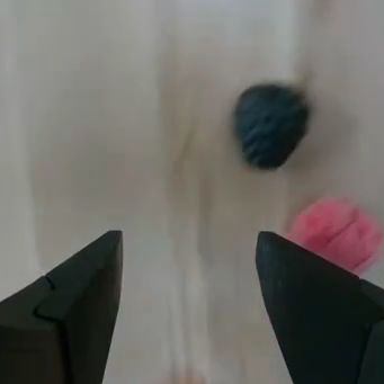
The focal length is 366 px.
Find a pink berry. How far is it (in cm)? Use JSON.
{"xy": [336, 234], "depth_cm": 12.0}
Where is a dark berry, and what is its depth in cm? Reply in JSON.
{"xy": [273, 125], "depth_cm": 10.9}
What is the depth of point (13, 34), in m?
0.12
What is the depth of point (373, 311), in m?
0.06
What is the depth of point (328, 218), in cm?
12.2
